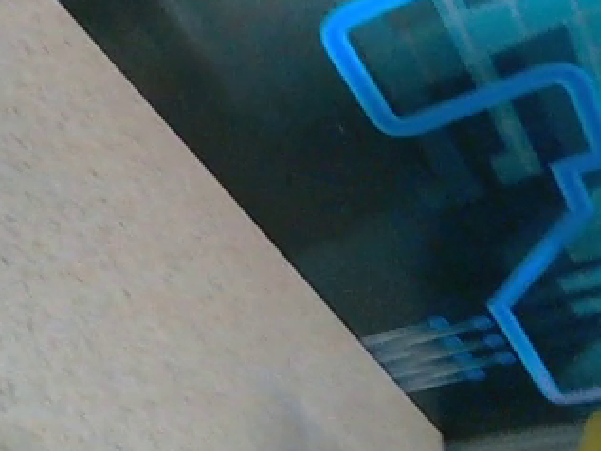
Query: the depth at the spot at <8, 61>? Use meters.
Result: Approx. 0.426 m.
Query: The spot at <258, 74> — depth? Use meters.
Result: Approx. 0.551 m.
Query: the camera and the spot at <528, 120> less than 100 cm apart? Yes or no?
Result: Yes.
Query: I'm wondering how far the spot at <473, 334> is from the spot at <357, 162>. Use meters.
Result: Approx. 0.289 m.
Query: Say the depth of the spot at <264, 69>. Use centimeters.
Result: Approx. 54.6 cm.
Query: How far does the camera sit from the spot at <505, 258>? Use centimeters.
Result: Approx. 71.8 cm.
